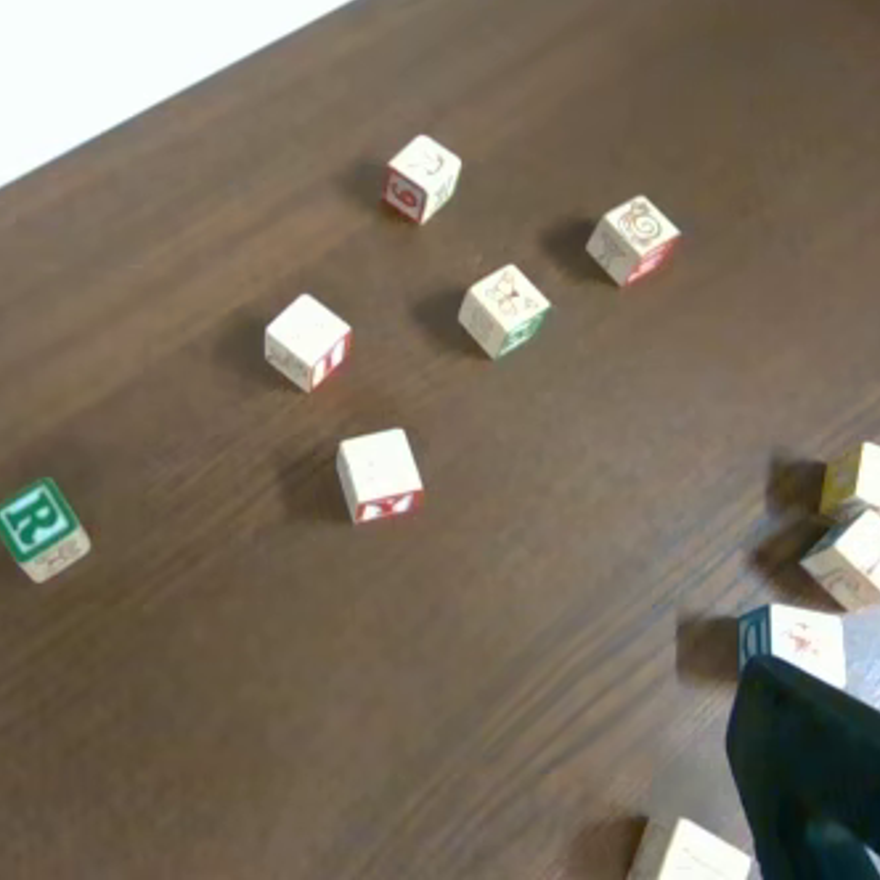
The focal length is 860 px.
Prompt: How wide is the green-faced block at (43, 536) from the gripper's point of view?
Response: 3.0 centimetres

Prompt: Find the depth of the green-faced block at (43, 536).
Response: 36.9 centimetres

